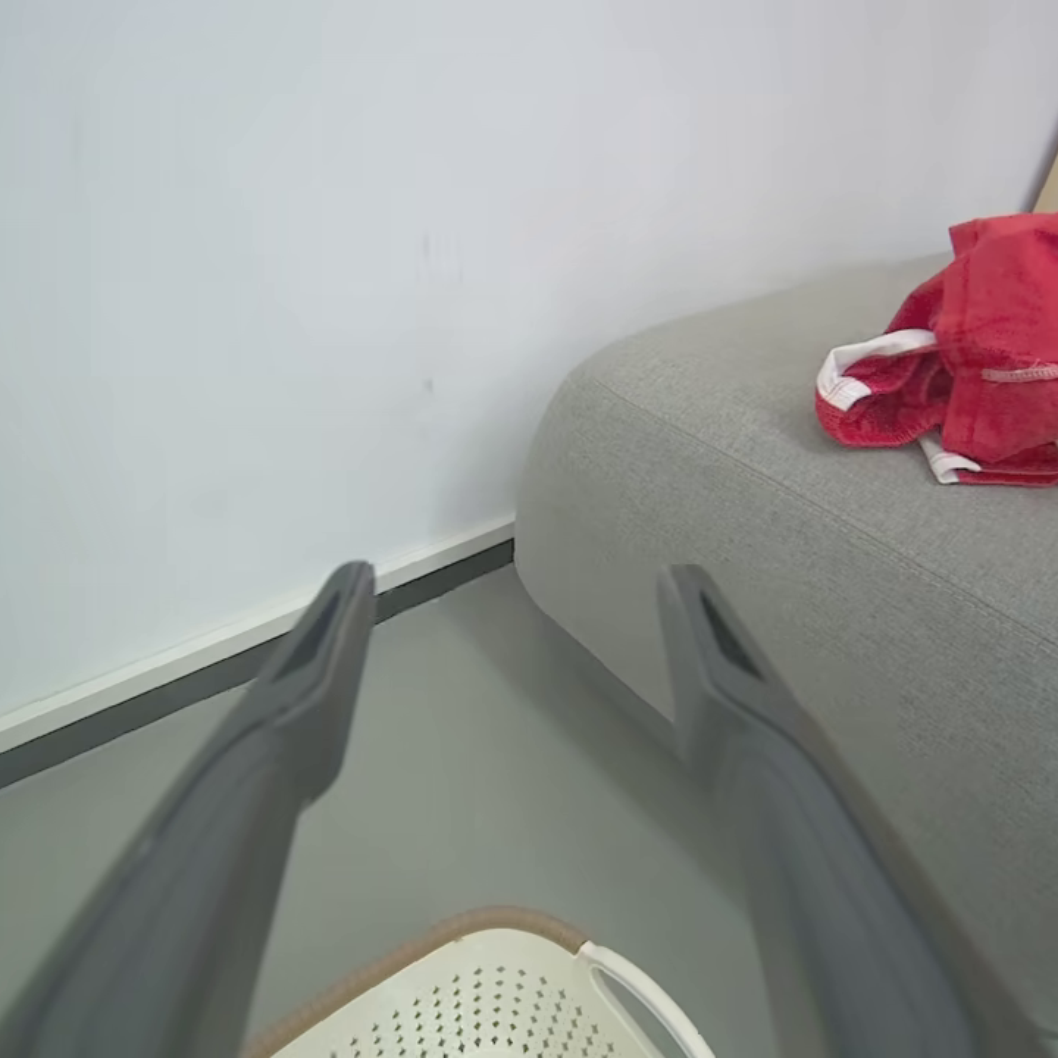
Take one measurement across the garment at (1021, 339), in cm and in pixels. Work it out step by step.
Actual span ≈ 15.4 cm
Opposite edges: (1018, 214), (1025, 484)
Span in pixels = √((1025 - 1018)² + (484 - 214)²) = 270 px
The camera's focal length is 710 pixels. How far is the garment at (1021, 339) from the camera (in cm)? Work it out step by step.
Distance = focal length × actual span / span in pixels = 710 × 15.4 / 270 = 40.5 cm
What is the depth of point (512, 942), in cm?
40.8
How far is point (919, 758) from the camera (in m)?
0.403
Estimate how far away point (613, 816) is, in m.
0.612
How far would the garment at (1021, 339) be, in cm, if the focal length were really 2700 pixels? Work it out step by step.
Distance = focal length × actual span / span in pixels = 2700 × 15.4 / 270 = 154.0 cm
